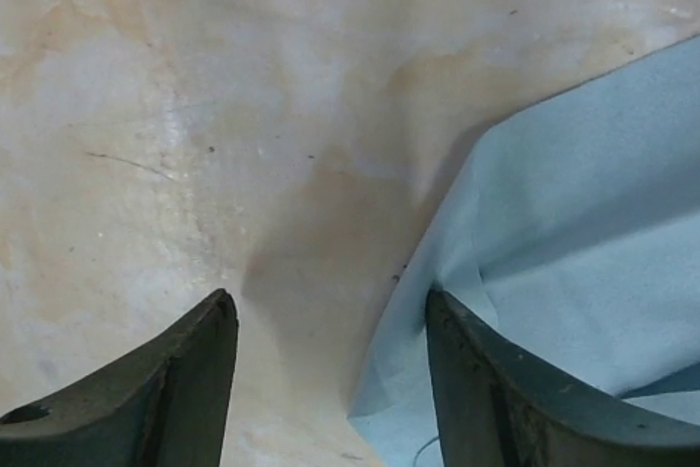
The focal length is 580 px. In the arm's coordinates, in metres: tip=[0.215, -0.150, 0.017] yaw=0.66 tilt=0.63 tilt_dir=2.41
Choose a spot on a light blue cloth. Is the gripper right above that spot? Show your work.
Light blue cloth: at (610, 228)
Spot straight below the gripper: (335, 298)
Gap right in the picture: about 0.068 m
Gap up in the picture: about 0.021 m
Picture right, in the arm's axes = (cos(yaw), sin(yaw)) = (cos(0.66), sin(0.66)) = (0.790, 0.613)
Picture up, in the arm's axes = (-sin(yaw), cos(yaw)) = (-0.613, 0.790)
Move = gap right * picture right + gap up * picture up = 0.068 * (0.790, 0.613) + 0.021 * (-0.613, 0.790) = (0.041, 0.058) m
Goal = tip + move = (0.215, -0.150) + (0.041, 0.058) = (0.256, -0.092) m
Length of the move = sqrt(0.041^2 + 0.058^2) = 0.071 m
Lined up (within 0.02 m)? 0.071 >= 0.02, so no
